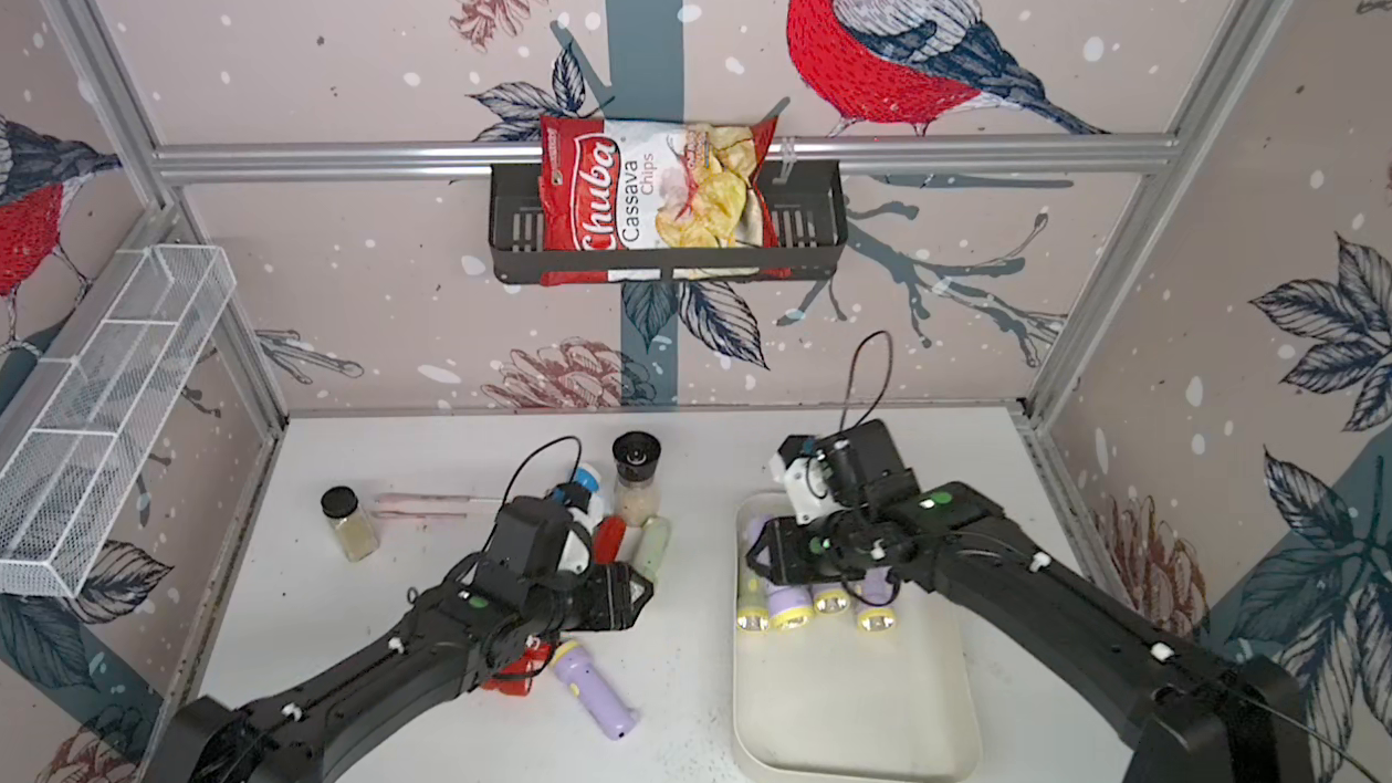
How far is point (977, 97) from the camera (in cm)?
92.8
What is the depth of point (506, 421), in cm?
125.1
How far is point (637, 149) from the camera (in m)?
0.873
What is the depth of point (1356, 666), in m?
0.735
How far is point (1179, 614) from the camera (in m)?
0.974
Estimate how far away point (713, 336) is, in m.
1.191
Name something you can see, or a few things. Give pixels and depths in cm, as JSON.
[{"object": "glass spice grinder black cap", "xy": [637, 453], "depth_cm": 102.4}, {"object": "white wire mesh shelf", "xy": [37, 523], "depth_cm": 71.2}, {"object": "red cassava chips bag", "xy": [606, 185], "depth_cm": 88.6}, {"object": "small glass jar black lid", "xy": [357, 533], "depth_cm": 102.5}, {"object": "aluminium frame profile", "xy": [167, 149], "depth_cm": 94.1}]
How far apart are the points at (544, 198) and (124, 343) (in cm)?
48.4
